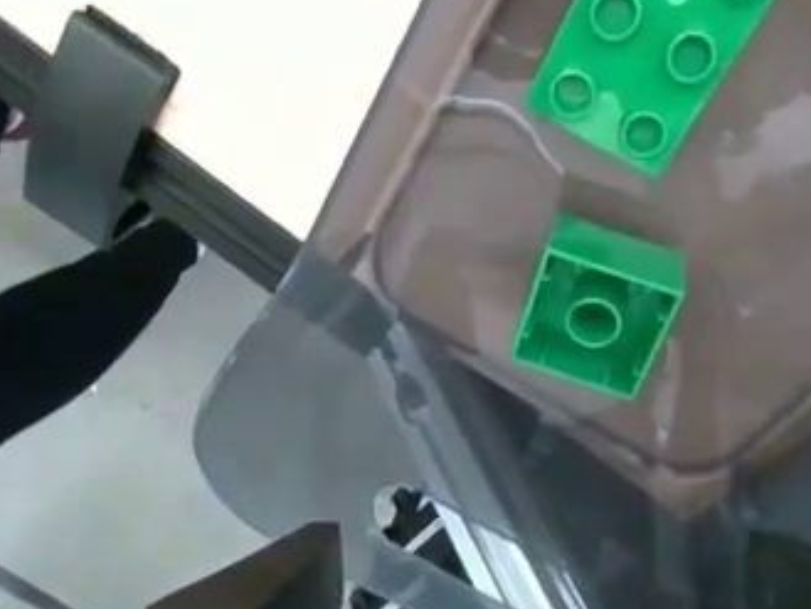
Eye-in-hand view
Q: Sorting detections by x ascending, would the green block @ [607, 289] come after or before an object sitting exactly at the image centre?
1: before
2: after
A: 2
Q: Would shoving the green block @ [607, 289] leftward bring it closer to the middle of the picture?
1: yes
2: no
A: 1
